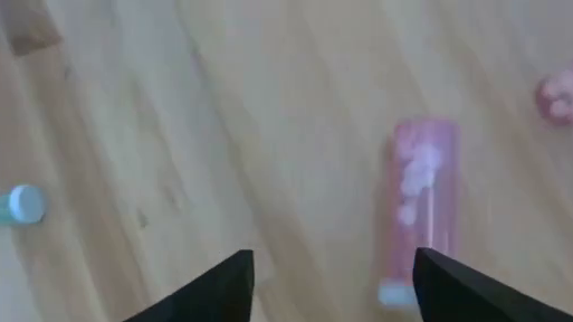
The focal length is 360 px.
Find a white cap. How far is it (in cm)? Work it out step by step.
Location: (27, 206)
Edge pixels: (27, 185), (27, 223)
Apparent span = 223 − 185 = 38 px
Physical span ≈ 2.7 cm
Distance from the camera = focal length × physical span / apparent span = 360 × 2.7 / 38 = 25.6 cm
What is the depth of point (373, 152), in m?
0.294
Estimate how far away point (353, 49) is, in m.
0.301
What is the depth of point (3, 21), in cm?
28.5
